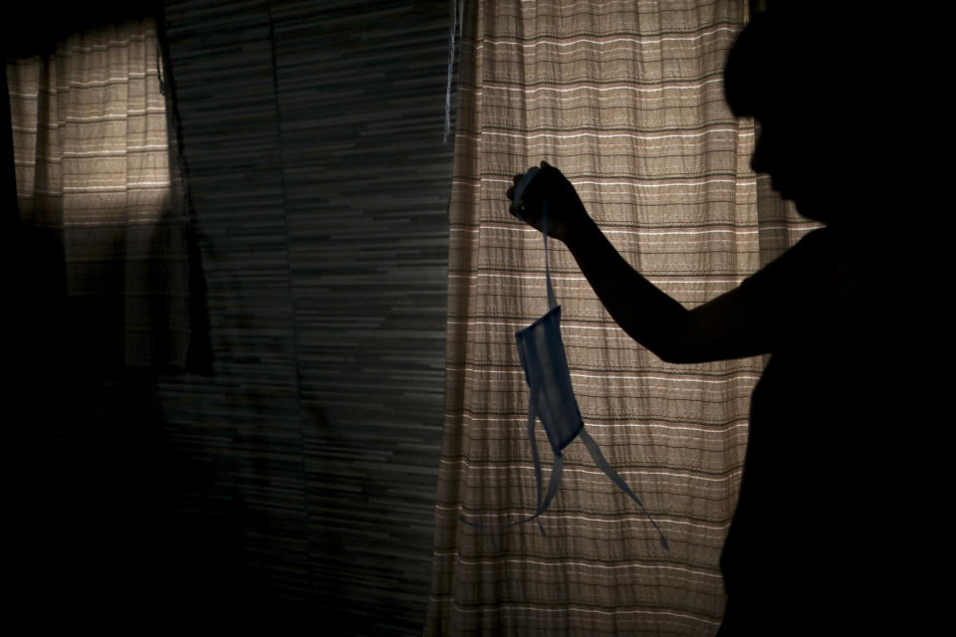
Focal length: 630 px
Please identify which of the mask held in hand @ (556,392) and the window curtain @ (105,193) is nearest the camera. the mask held in hand
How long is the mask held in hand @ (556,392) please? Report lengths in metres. 0.452 m
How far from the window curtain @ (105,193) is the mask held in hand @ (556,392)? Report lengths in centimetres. 131.7 cm
